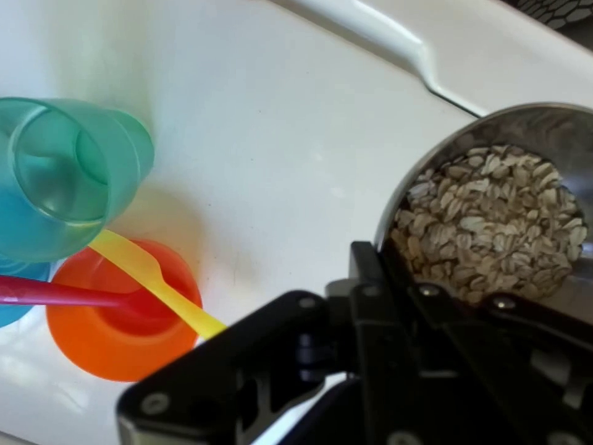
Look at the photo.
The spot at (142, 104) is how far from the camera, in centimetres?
35.9 cm
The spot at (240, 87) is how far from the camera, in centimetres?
36.0 cm
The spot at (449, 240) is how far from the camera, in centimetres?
20.0 cm
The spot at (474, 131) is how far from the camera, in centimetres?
17.1 cm
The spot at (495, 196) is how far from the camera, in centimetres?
19.5 cm
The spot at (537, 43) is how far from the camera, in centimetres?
36.7 cm
